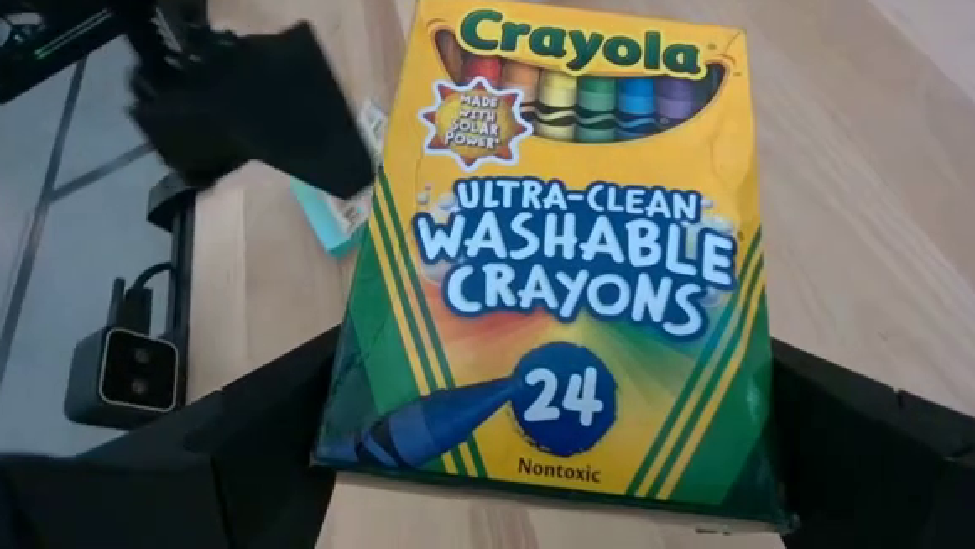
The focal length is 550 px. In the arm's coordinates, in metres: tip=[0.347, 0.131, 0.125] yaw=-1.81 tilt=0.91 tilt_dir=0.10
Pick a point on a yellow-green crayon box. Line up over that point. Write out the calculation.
Yellow-green crayon box: pixel (551, 371)
Spot straight below the gripper: (534, 341)
Gap right in the picture ≈ 0.009 m
Gap up in the picture ≈ -0.012 m
Picture right, in the arm's axes = (cos(yaw), sin(yaw)) = (cos(-1.81), sin(-1.81)) = (-0.237, -0.972)
Picture up, in the arm's axes = (-sin(yaw), cos(yaw)) = (0.972, -0.237)
Move = gap right × picture right + gap up × picture up = 0.009 × (-0.237, -0.972) + (-0.012) × (0.972, -0.237) = (-0.014, -0.006) m
New position = tip + move = (0.347, 0.131) + (-0.014, -0.006) = (0.333, 0.125) m
Distance to move = √((-0.014)² + (-0.006)²) = 0.015 m
Lined up already (within 0.02 m)? 0.015 < 0.02, so yes
